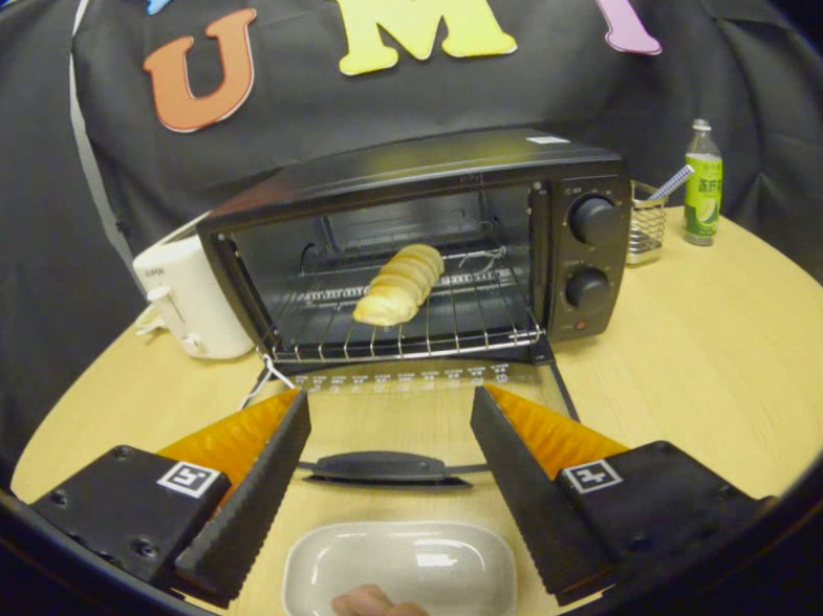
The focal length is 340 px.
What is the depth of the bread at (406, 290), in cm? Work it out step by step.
True span ~ 4.6 cm
Edge pixels: (378, 274), (425, 302)
Span in the image = sqrt((425 - 378)**2 + (302 - 274)**2) = 55 px
Distance = focal length * true span / span in the image = 340 * 4.6 / 55 = 28.4 cm
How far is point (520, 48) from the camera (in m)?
0.49
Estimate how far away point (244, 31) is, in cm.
48.6
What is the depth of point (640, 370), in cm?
21.5
